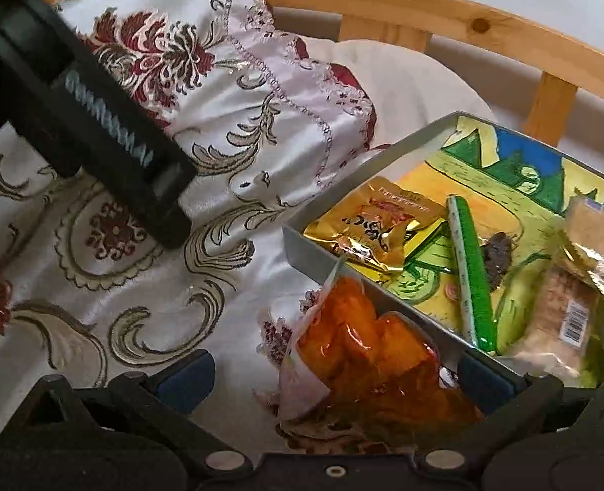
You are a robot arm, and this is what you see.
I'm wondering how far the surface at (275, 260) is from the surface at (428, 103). 25.5 cm
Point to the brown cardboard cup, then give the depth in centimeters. I can't tell, because I don't see any brown cardboard cup.
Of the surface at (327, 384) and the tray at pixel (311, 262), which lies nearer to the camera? the surface at (327, 384)
